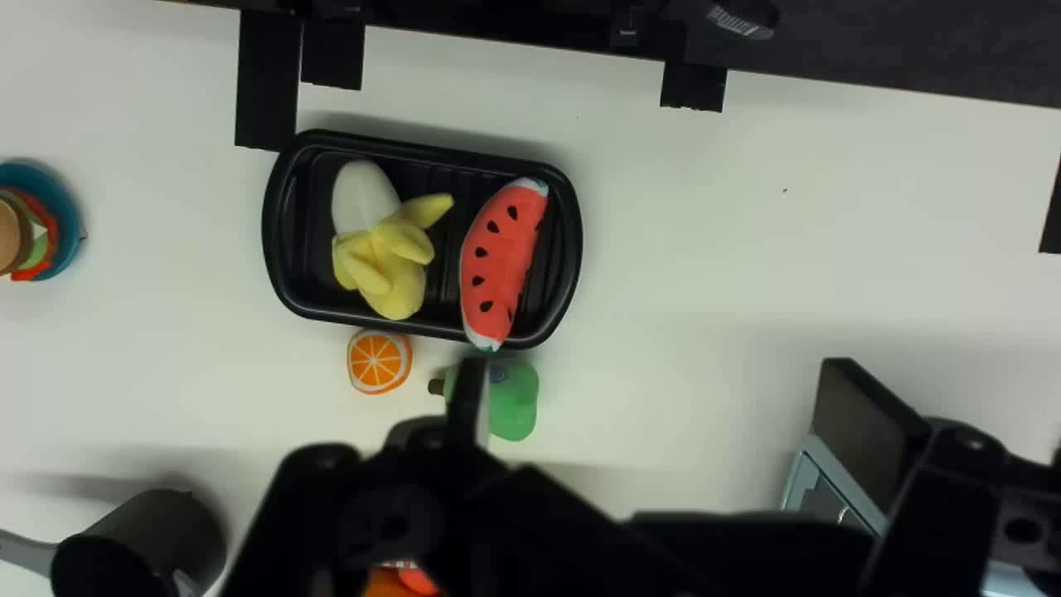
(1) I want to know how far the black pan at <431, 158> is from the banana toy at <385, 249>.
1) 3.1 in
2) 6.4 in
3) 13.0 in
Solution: 1
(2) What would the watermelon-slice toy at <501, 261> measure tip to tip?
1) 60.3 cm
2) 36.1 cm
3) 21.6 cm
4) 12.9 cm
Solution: 4
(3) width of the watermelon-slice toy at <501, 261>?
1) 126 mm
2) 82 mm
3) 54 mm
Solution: 3
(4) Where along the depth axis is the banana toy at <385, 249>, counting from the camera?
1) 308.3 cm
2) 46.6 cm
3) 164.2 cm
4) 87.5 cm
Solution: 2
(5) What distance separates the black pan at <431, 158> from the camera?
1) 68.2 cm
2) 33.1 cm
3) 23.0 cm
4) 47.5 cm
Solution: 4
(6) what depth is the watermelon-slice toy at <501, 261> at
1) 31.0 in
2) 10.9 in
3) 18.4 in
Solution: 3
